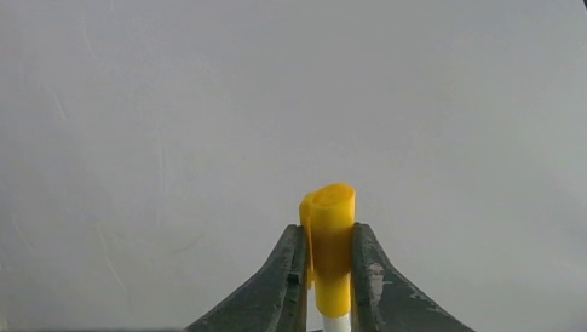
**Tell me the distance from the viewpoint to pixel (458,35).**
That's 75.8 centimeters.

**How far are pixel (155,255) and pixel (558,118) from each other?**
Estimated: 63.6 centimeters.

**Is the gap between the camera and pixel (172,281) smaller than 35 centimeters? (Y/N)**
N

**i need the depth for pixel (324,159)**
76.6 centimeters.

**For this image, determine the depth of pixel (216,232).**
Roughly 77.0 centimeters from the viewpoint.

**How far is it from pixel (172,281) over to pixel (458,35)?**
roughly 55.3 centimeters

**the camera and pixel (182,325) less than 40 centimeters apart? (Y/N)**
N

**distance camera pixel (558,118)**
It's about 76.8 centimeters away.

